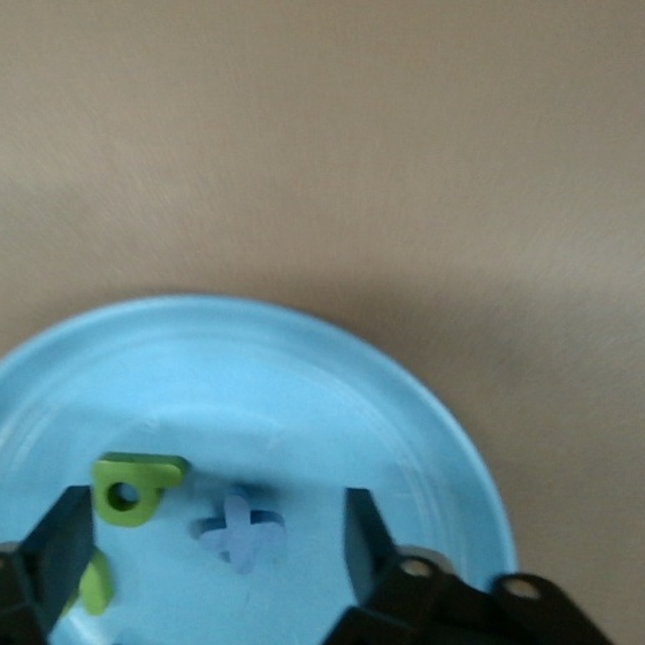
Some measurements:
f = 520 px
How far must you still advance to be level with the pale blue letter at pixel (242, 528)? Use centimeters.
1.4 centimeters
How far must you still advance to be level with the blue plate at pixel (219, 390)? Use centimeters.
1.8 centimeters
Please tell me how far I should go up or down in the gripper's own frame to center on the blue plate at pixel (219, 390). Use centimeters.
Up: 4.0 centimeters
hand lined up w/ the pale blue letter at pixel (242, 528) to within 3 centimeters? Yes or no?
Yes
